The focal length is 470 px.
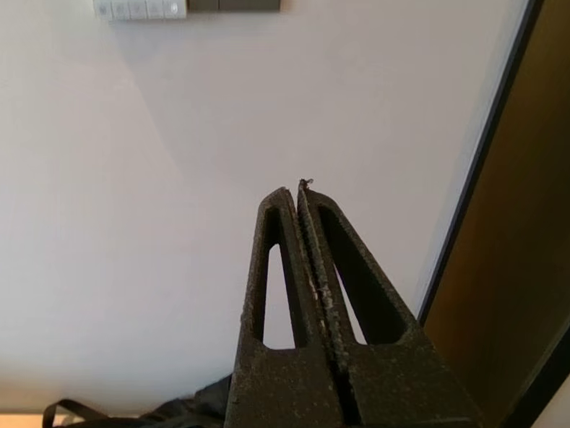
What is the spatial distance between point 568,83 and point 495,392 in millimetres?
642

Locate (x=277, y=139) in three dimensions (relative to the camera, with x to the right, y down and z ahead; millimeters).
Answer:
(-12, -87, 555)

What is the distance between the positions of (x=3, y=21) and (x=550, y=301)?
34.19 inches

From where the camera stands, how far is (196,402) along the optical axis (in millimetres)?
766

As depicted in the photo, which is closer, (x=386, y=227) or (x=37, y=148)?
(x=37, y=148)

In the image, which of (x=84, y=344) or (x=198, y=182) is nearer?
(x=198, y=182)

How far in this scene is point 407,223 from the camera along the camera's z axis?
2.128ft

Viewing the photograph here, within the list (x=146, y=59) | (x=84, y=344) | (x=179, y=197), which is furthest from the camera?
(x=84, y=344)

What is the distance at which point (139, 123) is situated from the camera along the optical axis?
0.527 metres

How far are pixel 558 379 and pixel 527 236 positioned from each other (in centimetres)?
38.9

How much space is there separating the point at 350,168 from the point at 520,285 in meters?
0.371

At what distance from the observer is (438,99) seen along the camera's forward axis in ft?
1.793

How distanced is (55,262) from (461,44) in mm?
585

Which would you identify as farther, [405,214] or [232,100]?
[405,214]

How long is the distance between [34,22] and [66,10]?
0.123ft

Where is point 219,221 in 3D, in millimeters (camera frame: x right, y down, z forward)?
(-90, 11, 619)

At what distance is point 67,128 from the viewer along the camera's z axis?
521 mm

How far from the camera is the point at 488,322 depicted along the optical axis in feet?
2.649

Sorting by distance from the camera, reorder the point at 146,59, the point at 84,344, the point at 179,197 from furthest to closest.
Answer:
the point at 84,344 → the point at 179,197 → the point at 146,59

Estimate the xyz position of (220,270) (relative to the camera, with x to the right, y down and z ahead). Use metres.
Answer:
(-0.096, 0.084, 0.671)

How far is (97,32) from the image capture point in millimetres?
464

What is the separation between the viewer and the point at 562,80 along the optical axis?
563mm

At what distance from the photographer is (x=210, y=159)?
0.563m
